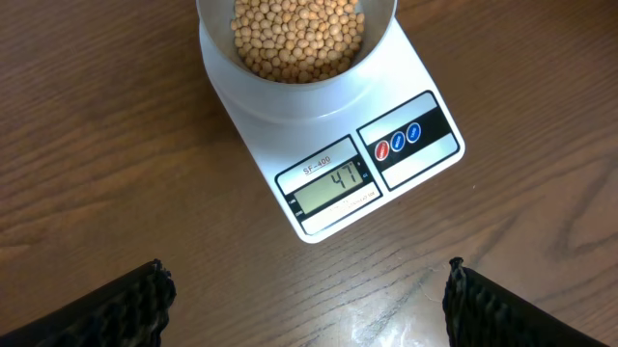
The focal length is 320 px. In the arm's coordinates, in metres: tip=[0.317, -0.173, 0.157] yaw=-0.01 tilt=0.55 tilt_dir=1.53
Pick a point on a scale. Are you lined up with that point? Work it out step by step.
Scale: at (342, 158)
Where the gripper would land: (306, 235)
Gap right in the image ~ 0.027 m
Gap up in the image ~ 0.060 m
Image right, in the arm's axes = (cos(yaw), sin(yaw)) = (cos(-0.01), sin(-0.01)) = (1.000, -0.010)
Image up, in the arm's axes = (-sin(yaw), cos(yaw)) = (0.010, 1.000)
Move = gap right * image right + gap up * image up = 0.027 * (1.000, -0.010) + 0.060 * (0.010, 1.000) = (0.028, 0.060) m
New position = tip + move = (0.317, -0.173) + (0.028, 0.060) = (0.345, -0.113) m
Distance to move = sqrt(0.028**2 + 0.060**2) = 0.066 m
Lined up (within 0.02 m)? 0.066 >= 0.02, so no
